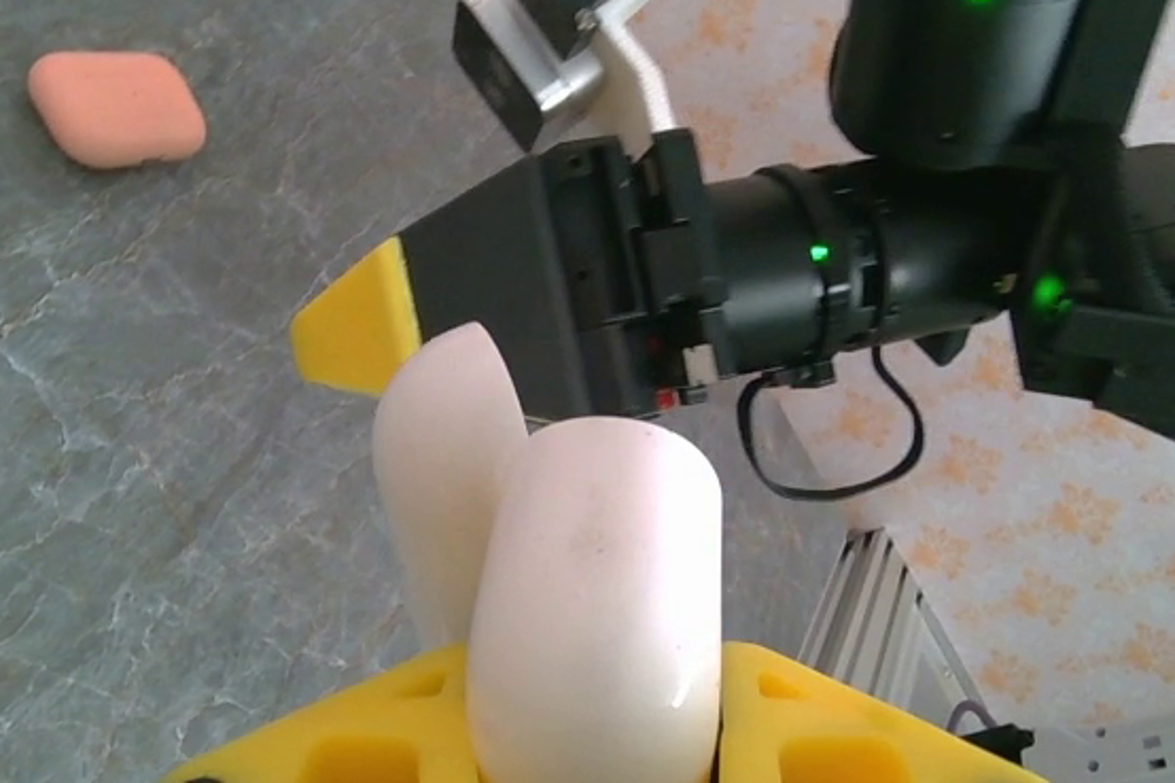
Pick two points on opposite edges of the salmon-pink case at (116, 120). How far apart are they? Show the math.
True size ≈ 4.7 cm
Edge pixels: (116, 51), (116, 168)
Apparent size = 168 - 51 = 117 px
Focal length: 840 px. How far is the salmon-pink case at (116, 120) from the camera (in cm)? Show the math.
Depth = focal length · true size / apparent size = 840 · 4.7 / 117 = 33.7 cm
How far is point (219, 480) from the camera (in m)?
0.313
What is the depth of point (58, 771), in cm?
24.2
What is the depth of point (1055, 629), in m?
0.735
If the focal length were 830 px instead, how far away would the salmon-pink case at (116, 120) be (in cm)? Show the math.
Depth = focal length · true size / apparent size = 830 · 4.7 / 117 = 33.3 cm
